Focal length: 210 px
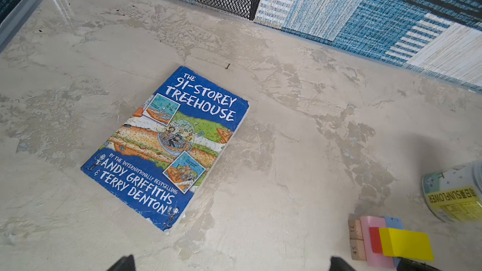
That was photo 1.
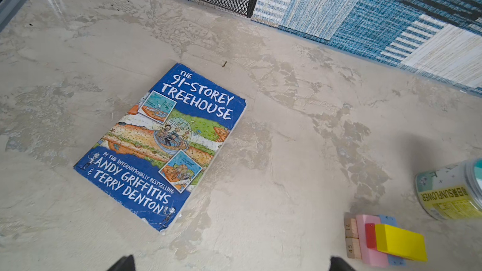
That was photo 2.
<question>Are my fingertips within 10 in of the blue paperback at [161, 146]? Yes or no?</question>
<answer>yes</answer>
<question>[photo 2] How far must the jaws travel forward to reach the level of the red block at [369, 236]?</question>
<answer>4.9 in</answer>
